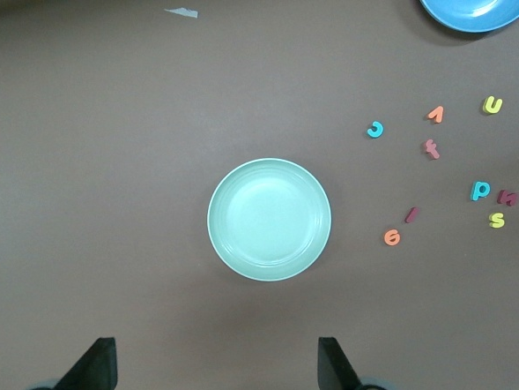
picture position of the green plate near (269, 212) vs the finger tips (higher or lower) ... higher
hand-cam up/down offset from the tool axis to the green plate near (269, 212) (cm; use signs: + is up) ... 3.3
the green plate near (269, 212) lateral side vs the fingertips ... right
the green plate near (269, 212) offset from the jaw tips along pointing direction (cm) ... 40.2
